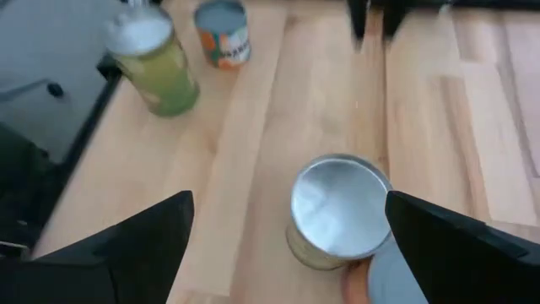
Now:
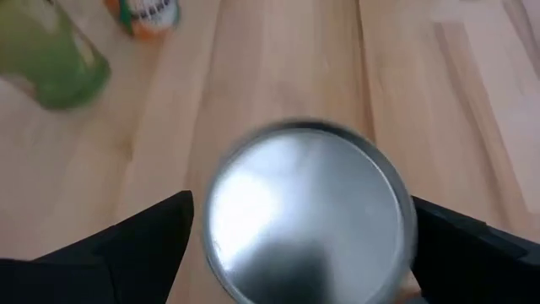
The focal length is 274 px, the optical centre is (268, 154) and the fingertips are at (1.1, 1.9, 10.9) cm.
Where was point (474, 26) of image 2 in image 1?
[471, 82]
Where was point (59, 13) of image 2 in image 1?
[183, 56]
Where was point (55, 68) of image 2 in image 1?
[174, 90]
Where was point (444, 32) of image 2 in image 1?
[447, 84]
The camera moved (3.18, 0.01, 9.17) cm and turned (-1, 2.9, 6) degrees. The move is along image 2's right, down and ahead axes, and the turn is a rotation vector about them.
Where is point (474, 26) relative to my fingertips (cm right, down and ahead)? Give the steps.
Same point in image 1: (471, 82)
Lens distortion: small
With the camera's turn undone = (471, 82) rotated by (1, -2.9, -6) degrees = (443, 60)
Parallax in y = 60 − 26 = 34 px
Pixels from centre = 60 − 154 = -94 px
Depth = (focal length × move down − pixels from centre × move ahead) ÷ parallax = (274 × 0.01 − (-94) × 9.17) ÷ 34 = (2.74 − (-861.98)) ÷ 34 = 864.72 ÷ 34 = 25.4 cm
Right of the camera ≈ 19.3 cm
Down from the camera ≈ -12.0 cm
From the fingertips = (right, down, depth) − fingertips = (19.3, -12.0, 25.4) − (1.1, 1.9, 10.9) = (18.2, -13.9, 14.5) cm
Is that point where the fingertips would close? no
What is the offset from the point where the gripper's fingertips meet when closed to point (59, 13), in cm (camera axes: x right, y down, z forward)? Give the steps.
Same point in image 1: (183, 56)
Lens distortion: small
With the camera's turn undone = (183, 56) rotated by (1, -2.9, -6) degrees = (157, 59)
Parallax in x = 157 − 59 = 98 px
Pixels from centre = 157 − 268 = -111 px
Depth = (focal length × move right − pixels from centre × move ahead) ÷ parallax = (274 × 3.18 − (-111) × 9.17) ÷ 98 = (871.32 − (-1017.87)) ÷ 98 = 1889.19 ÷ 98 = 19.3 cm
Right of the camera ≈ -14.9 cm
Down from the camera ≈ -10.0 cm
From the fingertips = (right, down, depth) − fingertips = (-14.9, -10.0, 19.3) − (1.1, 1.9, 10.9) = (-16.0, -11.9, 8.4) cm
Is that point where the fingertips would close? no
